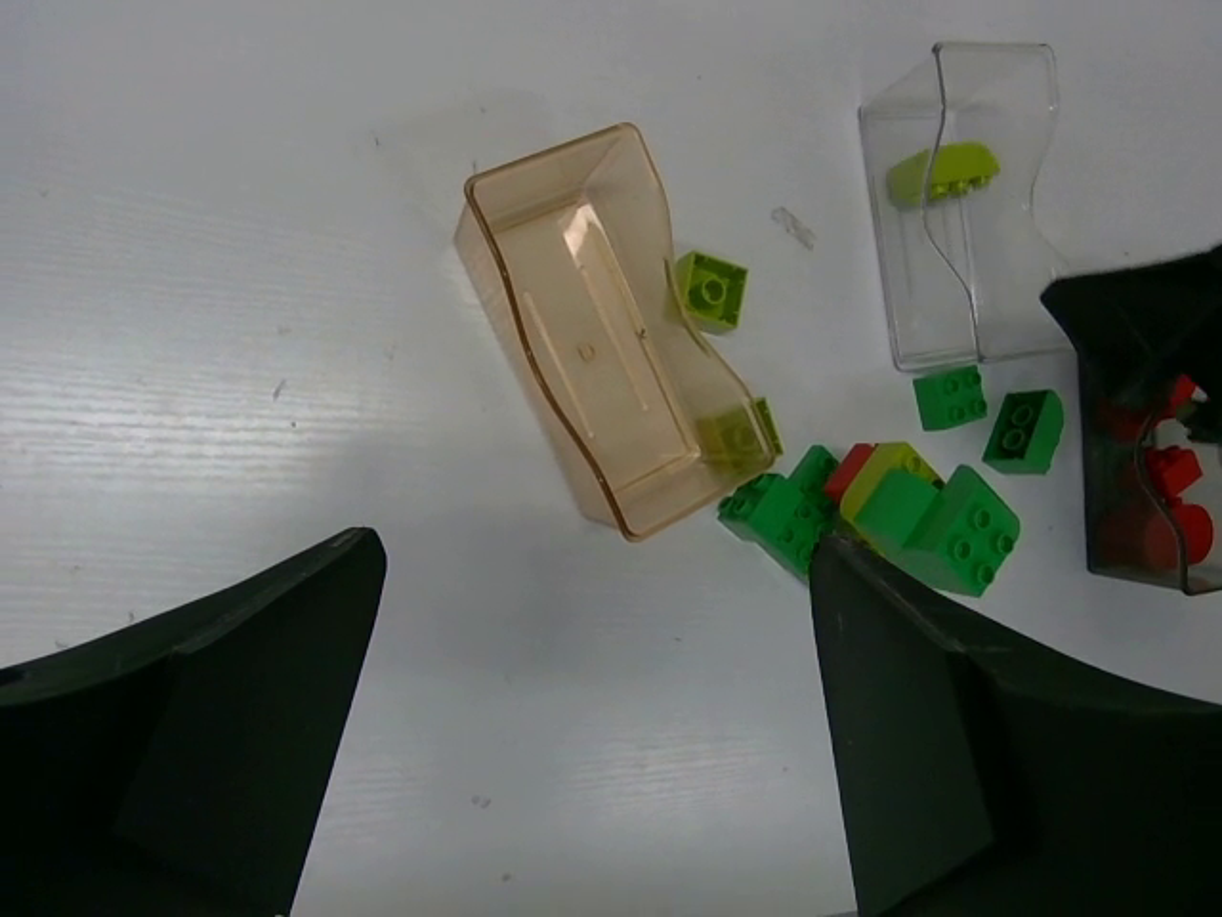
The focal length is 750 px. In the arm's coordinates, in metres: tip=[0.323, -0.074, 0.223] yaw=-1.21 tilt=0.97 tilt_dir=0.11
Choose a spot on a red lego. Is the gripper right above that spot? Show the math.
Red lego: at (863, 449)
Spot straight below the gripper: (440, 518)
Offset right in the image ≈ 0.198 m
Offset up in the image ≈ 0.035 m
Image right, in the arm's axes = (cos(yaw), sin(yaw)) = (cos(-1.21), sin(-1.21)) = (0.353, -0.936)
Image up, in the arm's axes = (-sin(yaw), cos(yaw)) = (0.936, 0.353)
Move = offset right * image right + offset up * image up = 0.198 * (0.353, -0.936) + 0.035 * (0.936, 0.353) = (0.103, -0.173) m
Goal = tip + move = (0.323, -0.074) + (0.103, -0.173) = (0.426, -0.247) m
Length of the move = sqrt(0.103^2 + (-0.173)^2) = 0.201 m
Lined up (within 0.02 m)? 0.201 >= 0.02, so no
